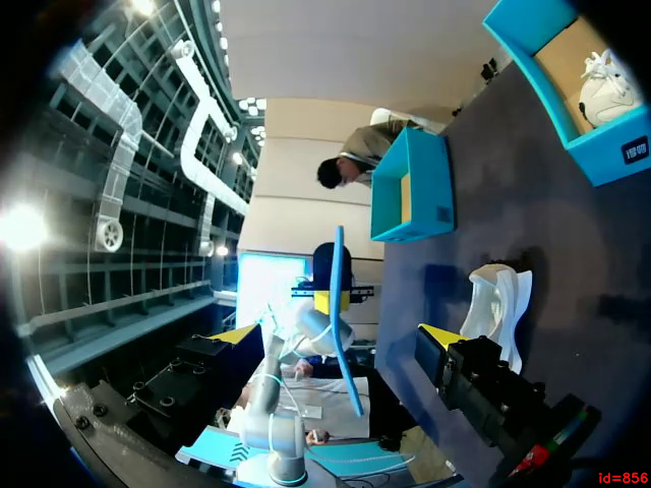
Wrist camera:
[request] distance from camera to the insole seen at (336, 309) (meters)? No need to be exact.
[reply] about 0.22 meters
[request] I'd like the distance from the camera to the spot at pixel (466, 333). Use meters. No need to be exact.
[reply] about 0.31 meters
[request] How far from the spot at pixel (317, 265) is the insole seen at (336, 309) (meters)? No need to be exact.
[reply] about 0.15 meters
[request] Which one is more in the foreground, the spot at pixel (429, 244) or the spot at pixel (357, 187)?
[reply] the spot at pixel (429, 244)
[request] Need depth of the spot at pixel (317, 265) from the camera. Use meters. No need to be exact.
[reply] about 0.37 meters
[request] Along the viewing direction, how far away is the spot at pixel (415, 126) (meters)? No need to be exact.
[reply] about 1.30 meters
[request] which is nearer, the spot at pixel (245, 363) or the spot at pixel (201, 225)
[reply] the spot at pixel (245, 363)
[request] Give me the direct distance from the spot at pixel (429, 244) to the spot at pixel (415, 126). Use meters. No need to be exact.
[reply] about 1.12 meters
